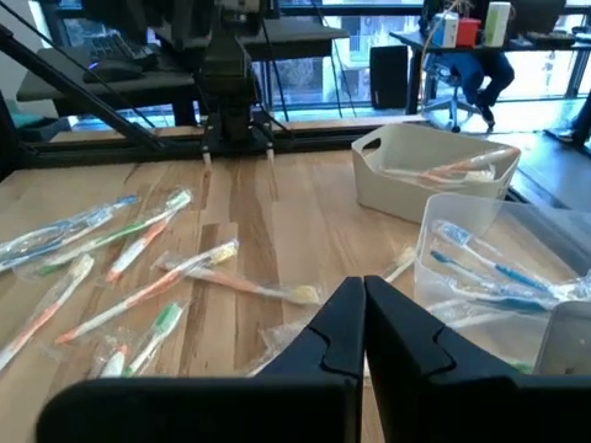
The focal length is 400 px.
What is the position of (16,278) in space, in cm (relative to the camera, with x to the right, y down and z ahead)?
(-28.6, 5.9, 43.6)

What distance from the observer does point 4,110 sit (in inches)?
25.22

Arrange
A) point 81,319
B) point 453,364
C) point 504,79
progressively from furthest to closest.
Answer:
point 504,79
point 81,319
point 453,364

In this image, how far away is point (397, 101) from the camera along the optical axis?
3199 mm

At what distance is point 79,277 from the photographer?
425mm

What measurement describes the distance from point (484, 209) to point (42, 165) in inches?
26.44

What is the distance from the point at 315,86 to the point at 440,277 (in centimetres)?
344.0

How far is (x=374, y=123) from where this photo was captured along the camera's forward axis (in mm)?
784

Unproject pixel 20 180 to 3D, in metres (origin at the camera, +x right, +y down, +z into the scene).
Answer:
(-0.417, -0.063, 0.645)

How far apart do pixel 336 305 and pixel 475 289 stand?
0.320m

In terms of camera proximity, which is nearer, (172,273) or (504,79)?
(172,273)

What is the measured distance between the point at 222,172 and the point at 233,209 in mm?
125

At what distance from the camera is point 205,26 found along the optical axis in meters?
0.324

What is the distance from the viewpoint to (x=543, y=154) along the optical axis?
283.0cm

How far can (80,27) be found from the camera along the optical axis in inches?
127.22

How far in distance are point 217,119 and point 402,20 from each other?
10.433 feet

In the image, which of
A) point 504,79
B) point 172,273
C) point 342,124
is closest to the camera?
point 172,273

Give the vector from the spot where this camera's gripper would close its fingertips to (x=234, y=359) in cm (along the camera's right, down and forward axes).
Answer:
(-7.0, 9.5, 22.6)

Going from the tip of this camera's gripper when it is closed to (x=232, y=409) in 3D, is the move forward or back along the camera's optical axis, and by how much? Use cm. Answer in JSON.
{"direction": "back", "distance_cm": 7.2}

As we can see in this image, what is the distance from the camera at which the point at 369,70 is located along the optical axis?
125.89 inches

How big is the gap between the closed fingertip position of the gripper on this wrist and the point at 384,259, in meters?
0.344

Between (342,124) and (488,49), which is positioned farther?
(488,49)

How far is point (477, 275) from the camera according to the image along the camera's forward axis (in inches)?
14.64

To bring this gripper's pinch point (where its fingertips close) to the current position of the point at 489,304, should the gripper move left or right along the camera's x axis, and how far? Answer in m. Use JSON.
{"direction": "right", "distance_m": 0.152}

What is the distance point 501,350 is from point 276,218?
0.305 m

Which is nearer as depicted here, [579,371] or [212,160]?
[579,371]

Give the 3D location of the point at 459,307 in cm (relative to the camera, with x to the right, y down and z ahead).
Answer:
(14.9, 7.7, 35.0)
